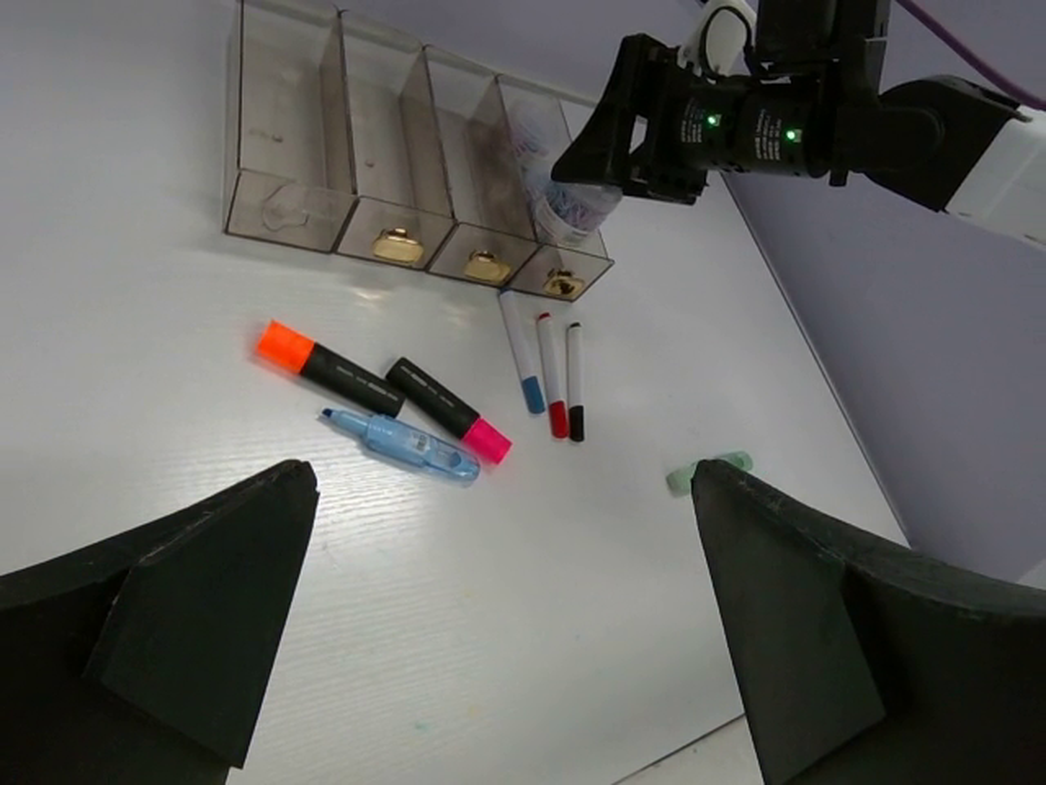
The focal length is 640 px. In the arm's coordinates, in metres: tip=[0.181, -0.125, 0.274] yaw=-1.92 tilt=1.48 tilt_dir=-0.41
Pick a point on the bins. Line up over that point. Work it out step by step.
Bins: at (291, 211)
Spot straight below the gripper: (266, 665)
Error right in the image ≈ -0.051 m (measured in the arm's xy plane; from this camera angle, the point appears right of the landing spot)
Error up in the image ≈ 0.284 m
Image right, in the arm's axes = (cos(yaw), sin(yaw)) = (cos(-1.92), sin(-1.92)) = (-0.342, -0.940)
Image up, in the arm's axes = (-sin(yaw), cos(yaw)) = (0.940, -0.342)
Move = error right * image right + error up * image up = -0.051 * (-0.342, -0.940) + 0.284 * (0.940, -0.342) = (0.284, -0.049) m
Goal = tip + move = (0.181, -0.125) + (0.284, -0.049) = (0.465, -0.174) m
Distance to move = sqrt(0.284^2 + (-0.049)^2) = 0.288 m
Lined up already (within 0.02 m)? 0.288 >= 0.02, so no
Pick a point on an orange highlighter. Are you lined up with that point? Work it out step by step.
Orange highlighter: at (329, 370)
Spot straight below the gripper: (266, 665)
Error right in the image ≈ 0.000 m
Error up in the image ≈ 0.185 m
Image right, in the arm's axes = (cos(yaw), sin(yaw)) = (cos(-1.92), sin(-1.92)) = (-0.342, -0.940)
Image up, in the arm's axes = (-sin(yaw), cos(yaw)) = (0.940, -0.342)
Move = error right * image right + error up * image up = 0.000 * (-0.342, -0.940) + 0.185 * (0.940, -0.342) = (0.174, -0.063) m
Goal = tip + move = (0.181, -0.125) + (0.174, -0.063) = (0.355, -0.188) m
Distance to move = sqrt(0.174^2 + (-0.063)^2) = 0.185 m
Lined up (within 0.02 m)? 0.185 >= 0.02, so no
